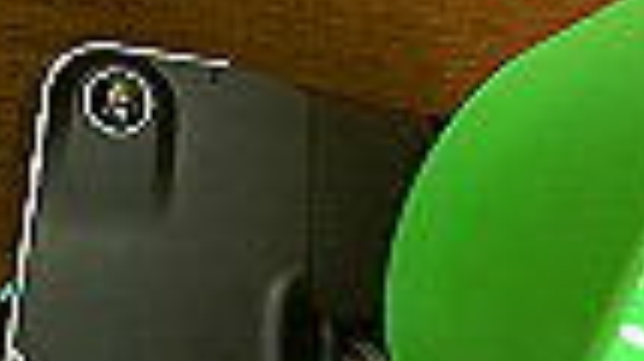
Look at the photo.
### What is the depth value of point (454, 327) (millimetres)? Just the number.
118

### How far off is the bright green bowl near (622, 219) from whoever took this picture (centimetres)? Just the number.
8.7

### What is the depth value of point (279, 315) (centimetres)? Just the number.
45.7

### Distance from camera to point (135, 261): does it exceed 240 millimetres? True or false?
true

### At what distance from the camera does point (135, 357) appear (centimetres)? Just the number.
41.4

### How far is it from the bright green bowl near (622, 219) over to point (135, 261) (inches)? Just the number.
15.6

